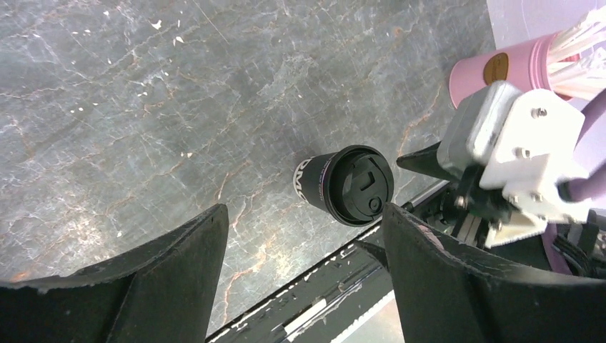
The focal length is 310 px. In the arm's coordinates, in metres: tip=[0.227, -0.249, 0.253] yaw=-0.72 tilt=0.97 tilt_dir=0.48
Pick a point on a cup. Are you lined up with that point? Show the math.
Cup: at (344, 179)
Where the gripper would land if lowered straight down: (210, 187)
Gap right in the picture ≈ 0.109 m
Gap up in the picture ≈ 0.011 m
Picture right, in the arm's axes = (cos(yaw), sin(yaw)) = (cos(-0.72), sin(-0.72)) = (0.752, -0.659)
Picture up, in the arm's axes = (-sin(yaw), cos(yaw)) = (0.659, 0.752)
Move = gap right × picture right + gap up × picture up = 0.109 × (0.752, -0.659) + 0.011 × (0.659, 0.752) = (0.089, -0.064) m
Target = tip + move = (0.227, -0.249) + (0.089, -0.064) = (0.316, -0.313) m
Distance to move = √(0.089² + (-0.064)²) = 0.110 m
Lined up (within 0.02 m)? 0.110 ≥ 0.02, so no
